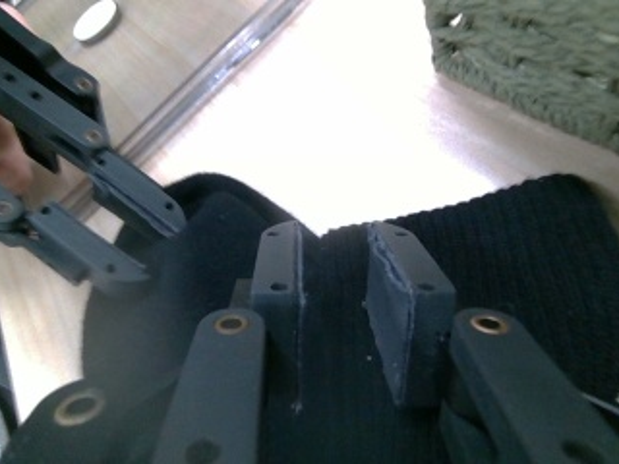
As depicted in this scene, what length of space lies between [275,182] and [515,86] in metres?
0.09

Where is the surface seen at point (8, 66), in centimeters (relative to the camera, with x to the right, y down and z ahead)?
(-10.2, -5.6, 13.8)

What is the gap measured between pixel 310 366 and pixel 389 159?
78 mm

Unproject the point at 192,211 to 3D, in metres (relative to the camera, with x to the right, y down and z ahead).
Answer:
(-0.041, -0.007, 0.148)

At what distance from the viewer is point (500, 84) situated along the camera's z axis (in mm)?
129

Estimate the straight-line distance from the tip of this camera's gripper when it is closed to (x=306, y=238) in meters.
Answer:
0.02

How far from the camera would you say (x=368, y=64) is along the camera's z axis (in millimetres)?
167

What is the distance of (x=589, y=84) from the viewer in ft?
0.34

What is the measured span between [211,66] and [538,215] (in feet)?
0.55

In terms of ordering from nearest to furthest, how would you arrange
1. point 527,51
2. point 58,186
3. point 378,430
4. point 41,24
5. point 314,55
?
1. point 378,430
2. point 527,51
3. point 314,55
4. point 58,186
5. point 41,24

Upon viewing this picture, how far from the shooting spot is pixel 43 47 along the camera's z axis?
0.470 ft

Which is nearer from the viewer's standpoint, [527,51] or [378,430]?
[378,430]

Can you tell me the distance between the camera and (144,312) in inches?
4.69

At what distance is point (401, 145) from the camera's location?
0.14 metres

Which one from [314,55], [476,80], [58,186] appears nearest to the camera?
[476,80]

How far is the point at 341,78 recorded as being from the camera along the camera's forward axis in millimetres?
170

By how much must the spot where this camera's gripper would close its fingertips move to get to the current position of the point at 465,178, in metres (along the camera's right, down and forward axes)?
(0.042, -0.022, 0.017)

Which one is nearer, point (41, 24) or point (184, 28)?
point (184, 28)

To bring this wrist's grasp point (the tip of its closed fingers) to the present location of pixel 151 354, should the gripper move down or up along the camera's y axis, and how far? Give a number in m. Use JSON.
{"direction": "down", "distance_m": 0.025}

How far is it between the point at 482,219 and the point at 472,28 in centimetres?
5.9

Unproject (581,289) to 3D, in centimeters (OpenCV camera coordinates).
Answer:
(5.6, 1.2, 8.7)

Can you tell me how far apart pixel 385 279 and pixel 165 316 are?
0.200 feet

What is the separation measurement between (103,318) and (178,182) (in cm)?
5.8

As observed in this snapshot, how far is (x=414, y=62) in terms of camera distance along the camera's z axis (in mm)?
158

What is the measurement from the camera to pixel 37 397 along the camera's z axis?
0.16 m

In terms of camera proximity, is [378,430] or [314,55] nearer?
[378,430]

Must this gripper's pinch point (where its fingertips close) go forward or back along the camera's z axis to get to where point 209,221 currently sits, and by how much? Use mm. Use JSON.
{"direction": "forward", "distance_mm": 20}
